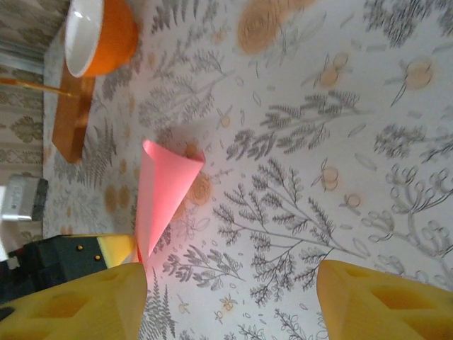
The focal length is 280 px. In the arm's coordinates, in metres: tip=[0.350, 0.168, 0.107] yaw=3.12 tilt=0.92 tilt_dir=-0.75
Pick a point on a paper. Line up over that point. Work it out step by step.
Paper: at (168, 173)
Going straight down, the gripper lands at: (344, 243)
Error right in the picture ≈ -0.138 m
Error up in the picture ≈ 0.051 m
Picture right, in the arm's axes = (cos(yaw), sin(yaw)) = (cos(3.12), sin(3.12)) = (-1.000, 0.022)
Picture up, in the arm's axes = (-sin(yaw), cos(yaw)) = (-0.022, -1.000)
Move = error right · picture right + error up · picture up = -0.138 · (-1.000, 0.022) + 0.051 · (-0.022, -1.000) = (0.137, -0.054) m
Target = tip + move = (0.350, 0.168) + (0.137, -0.054) = (0.487, 0.114) m
Length of the move = √(0.137² + (-0.054)²) = 0.147 m
Lined up to begin with (within 0.02 m)? 0.147 ≥ 0.02, so no
